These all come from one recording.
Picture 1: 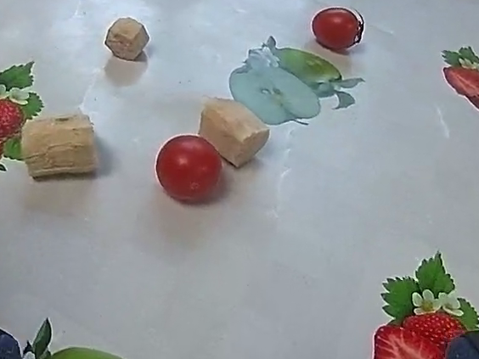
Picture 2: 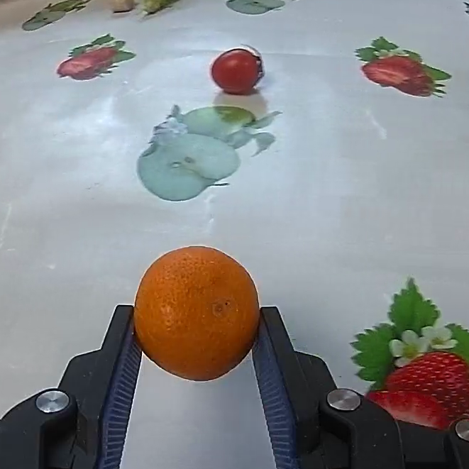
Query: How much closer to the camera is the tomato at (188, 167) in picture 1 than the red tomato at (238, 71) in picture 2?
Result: 40 millimetres
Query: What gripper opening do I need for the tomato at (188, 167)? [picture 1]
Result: 33 millimetres
